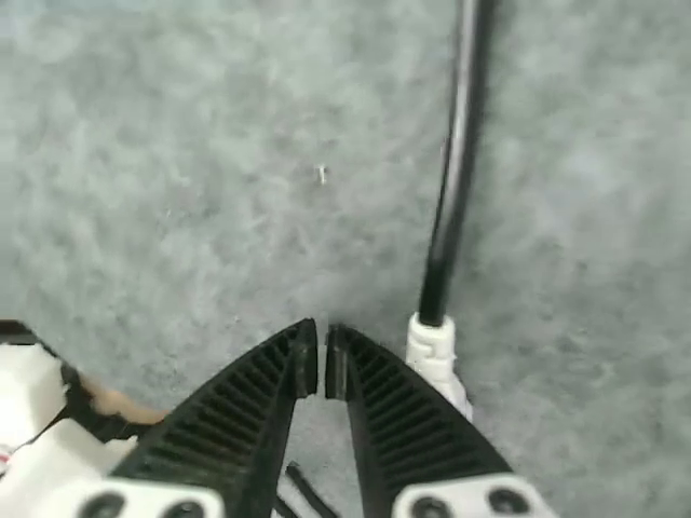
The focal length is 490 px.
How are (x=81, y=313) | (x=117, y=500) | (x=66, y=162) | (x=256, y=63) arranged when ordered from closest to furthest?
(x=117, y=500) → (x=256, y=63) → (x=66, y=162) → (x=81, y=313)

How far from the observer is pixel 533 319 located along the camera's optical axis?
107 mm

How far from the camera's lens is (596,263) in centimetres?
9.6

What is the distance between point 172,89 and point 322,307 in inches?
2.31

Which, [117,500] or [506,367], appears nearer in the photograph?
[117,500]

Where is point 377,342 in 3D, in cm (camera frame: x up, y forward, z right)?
(-2.1, 12.2, 0.5)

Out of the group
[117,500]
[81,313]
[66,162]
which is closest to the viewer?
[117,500]

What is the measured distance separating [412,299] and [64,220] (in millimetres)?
92

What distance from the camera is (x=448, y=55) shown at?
0.08 meters

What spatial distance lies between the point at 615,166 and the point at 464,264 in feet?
0.11

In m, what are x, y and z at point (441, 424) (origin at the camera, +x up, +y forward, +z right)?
(-0.031, 0.092, 0.016)

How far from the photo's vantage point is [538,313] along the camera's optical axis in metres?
0.11

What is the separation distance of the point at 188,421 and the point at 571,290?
8.0 cm

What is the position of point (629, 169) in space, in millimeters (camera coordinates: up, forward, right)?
(16, 85, 48)

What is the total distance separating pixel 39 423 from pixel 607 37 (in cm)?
19.6

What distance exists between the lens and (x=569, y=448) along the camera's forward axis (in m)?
0.13

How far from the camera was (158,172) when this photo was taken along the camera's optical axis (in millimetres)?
110

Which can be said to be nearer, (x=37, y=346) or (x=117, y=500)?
(x=117, y=500)

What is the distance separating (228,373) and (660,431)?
0.10 meters

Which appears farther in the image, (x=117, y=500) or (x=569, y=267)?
(x=569, y=267)

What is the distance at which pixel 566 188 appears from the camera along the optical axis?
0.294ft

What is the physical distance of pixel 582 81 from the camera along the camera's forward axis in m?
0.08

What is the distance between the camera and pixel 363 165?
97mm
